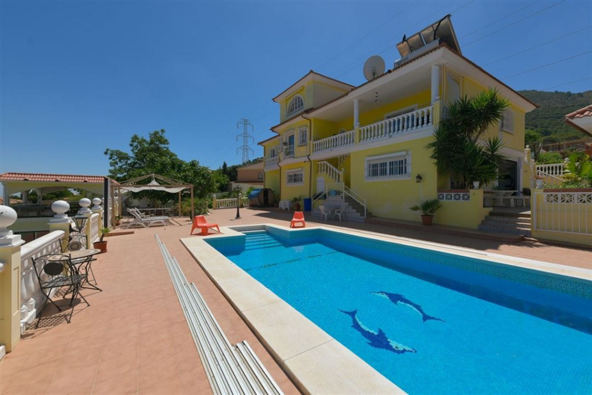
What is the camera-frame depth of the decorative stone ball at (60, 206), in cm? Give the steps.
Edges: (51, 207), (69, 207)
Actual size across the line of sight ≈ 38.7 cm
Apparent size = 69 - 51 = 18 px
Focal length ≈ 230 px
Distance = focal length · actual size / apparent size = 230 · 38.7 / 18 = 494.5 cm
